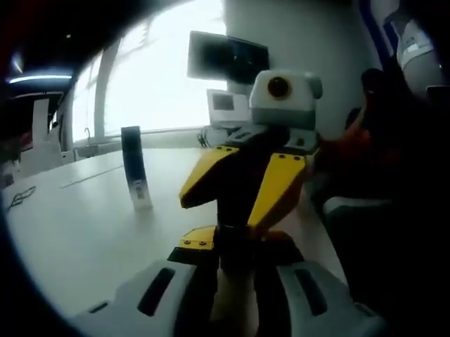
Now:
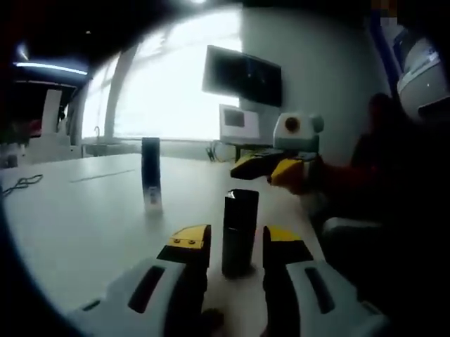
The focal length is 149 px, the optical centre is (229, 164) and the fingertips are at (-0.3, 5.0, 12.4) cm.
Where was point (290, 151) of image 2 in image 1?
[277, 128]
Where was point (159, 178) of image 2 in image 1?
[144, 170]
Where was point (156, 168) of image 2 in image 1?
[139, 160]
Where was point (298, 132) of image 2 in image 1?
[289, 98]
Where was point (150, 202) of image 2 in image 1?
[137, 197]
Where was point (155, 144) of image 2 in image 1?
[136, 133]
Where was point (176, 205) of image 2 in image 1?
[170, 199]
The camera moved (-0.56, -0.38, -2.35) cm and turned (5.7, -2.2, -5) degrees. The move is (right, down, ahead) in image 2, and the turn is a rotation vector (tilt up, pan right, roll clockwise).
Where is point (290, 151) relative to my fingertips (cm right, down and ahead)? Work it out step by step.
Match in image 1: (277, 128)
Lens distortion: small
With the camera's turn undone = (277, 128) rotated by (-5.7, 2.2, 5) degrees = (285, 147)
Disparity in x = 285 - 290 = -5 px, too small to triangulate
Estimated depth ≈ 23.4 cm
Right of the camera ≈ 10.1 cm
Down from the camera ≈ -2.3 cm
Offset = (right, down, depth) - fingertips = (10.1, -2.3, 23.4) - (-0.3, 5.0, 12.4) = (10.4, -7.3, 11.0) cm
Between the fingers? no
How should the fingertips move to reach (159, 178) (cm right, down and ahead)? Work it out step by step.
Match in image 1: (144, 170)
Lens distortion: too large to triangulate
Estimated depth ≈ 22.1 cm
Right of the camera ≈ -11.4 cm
Down from the camera ≈ 2.2 cm
Offset = (right, down, depth) - fingertips = (-11.4, 2.2, 22.1) - (-0.3, 5.0, 12.4) = (-11.1, -2.8, 9.7) cm
Between the fingers? no
